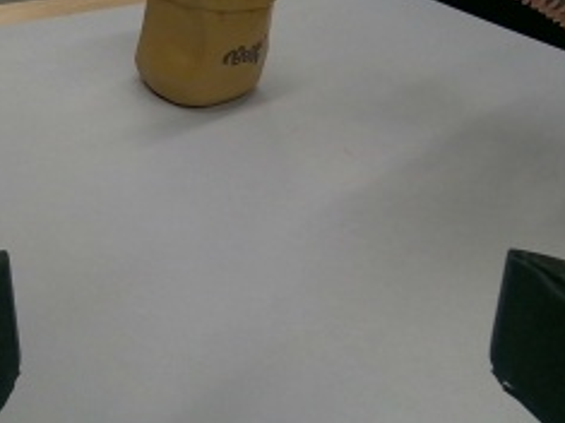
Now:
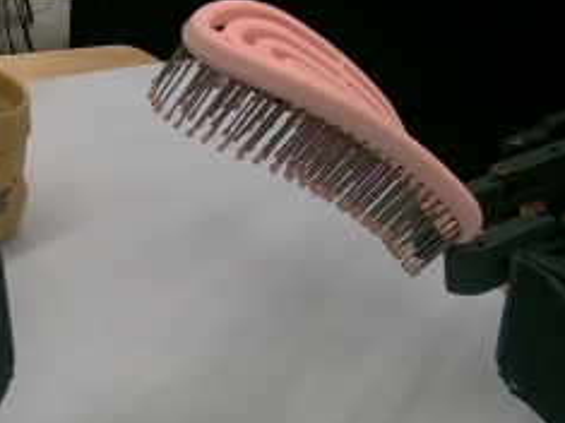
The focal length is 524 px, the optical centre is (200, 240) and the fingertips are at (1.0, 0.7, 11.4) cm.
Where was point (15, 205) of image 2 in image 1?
[261, 60]
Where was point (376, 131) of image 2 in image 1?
out of view
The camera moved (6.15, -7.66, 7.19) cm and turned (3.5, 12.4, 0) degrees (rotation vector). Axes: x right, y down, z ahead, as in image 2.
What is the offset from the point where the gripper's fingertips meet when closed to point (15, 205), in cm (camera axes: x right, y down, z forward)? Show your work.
Same point in image 1: (261, 60)
Lens distortion: small
Corrected for the turn = (261, 60) rotated by (-3.5, -12.4, 0) degrees = (147, 95)
Parallax in x = 147 - 15 = 132 px
Pixels from centre = 147 - 200 = -53 px
Depth = (focal length × move right - pixels from centre × move ahead) / parallax = (524 × 6.15 - (-53) × 7.19) / 132 = (3222.6 - (-381.07)) / 132 = 3603.67 / 132 = 27.3 cm
Right of the camera = (x - centre x) × depth / focal length = (15 - 200) × 27.3 / 524 = -9.6 cm
Down from the camera = (y - centre y) × depth / focal length = (205 - 240) × 27.3 / 524 = -1.8 cm
From the fingertips = (right, down, depth) - fingertips = (-9.6, -1.8, 27.3) - (1.0, 0.7, 11.4) = (-10.6, -2.5, 15.9) cm
Between the fingers? no
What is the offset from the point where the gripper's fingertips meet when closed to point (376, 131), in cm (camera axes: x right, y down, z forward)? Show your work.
Same point in image 1: out of view, so can't triangulate
Depth by eye ≈ 12.7 cm
Right of the camera = (x - centre x) × depth / focal length = (376 - 200) × 12.7 / 524 = 4.3 cm
Down from the camera = (y - centre y) × depth / focal length = (131 - 240) × 12.7 / 524 = -2.6 cm
From the fingertips = (right, down, depth) - fingertips = (4.3, -2.6, 12.7) - (1.0, 0.7, 11.4) = (3.3, -3.3, 1.3) cm
Between the fingers? no
